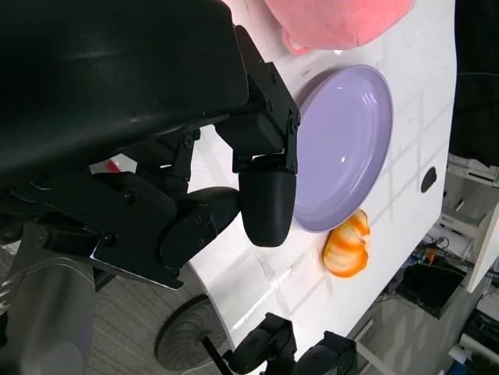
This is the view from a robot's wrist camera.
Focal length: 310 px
* **less depth (the spot at pixel x=54, y=194 vs the doll near x=335, y=19):** the spot at pixel x=54, y=194
* **farther object (the spot at pixel x=369, y=320 | the plate near x=347, y=144):** the spot at pixel x=369, y=320
* **depth to the spot at pixel x=209, y=292:** 34.0 centimetres
* **sensor-to-spot at pixel x=479, y=48 distance:** 72.7 centimetres
* **depth of the spot at pixel x=360, y=18:** 21.4 centimetres
* **d(the doll near x=335, y=19, the plate near x=347, y=144):** 20.5 centimetres
* **viewer distance to the spot at pixel x=363, y=233:** 47.1 centimetres
